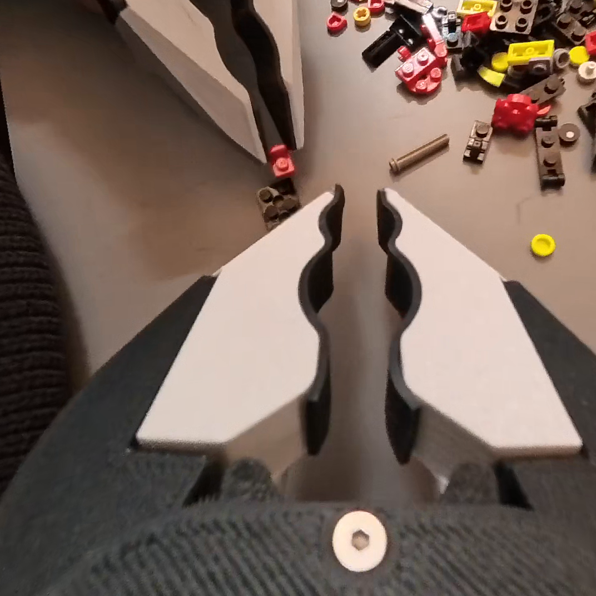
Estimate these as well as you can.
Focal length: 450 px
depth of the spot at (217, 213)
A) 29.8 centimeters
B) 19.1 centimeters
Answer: B
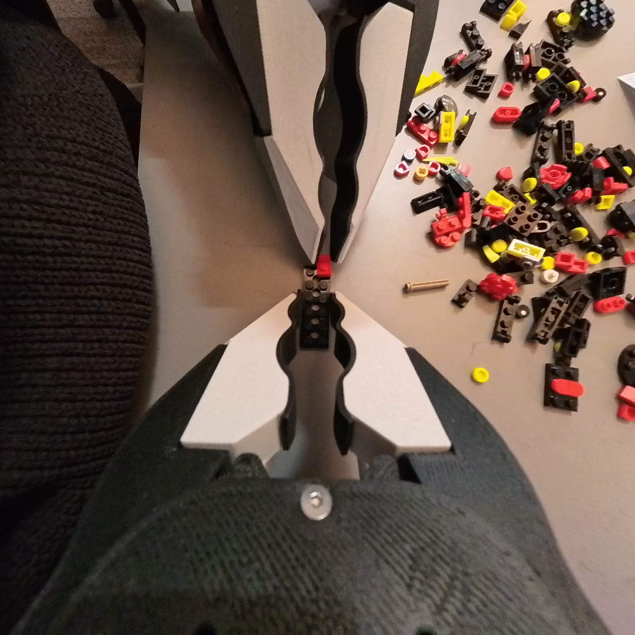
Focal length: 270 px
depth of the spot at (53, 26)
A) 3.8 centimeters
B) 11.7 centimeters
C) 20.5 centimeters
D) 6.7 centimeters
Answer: C
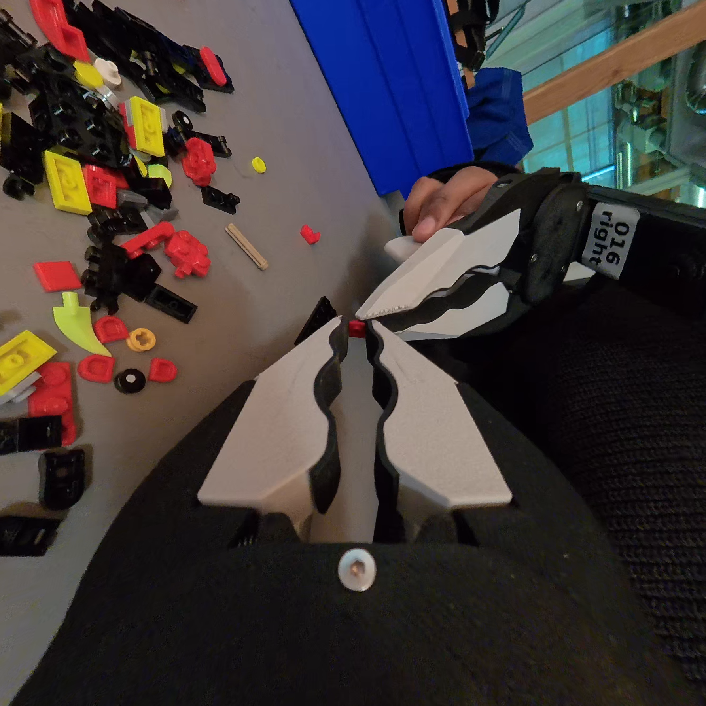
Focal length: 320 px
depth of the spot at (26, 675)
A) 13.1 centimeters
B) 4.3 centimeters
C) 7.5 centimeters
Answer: C
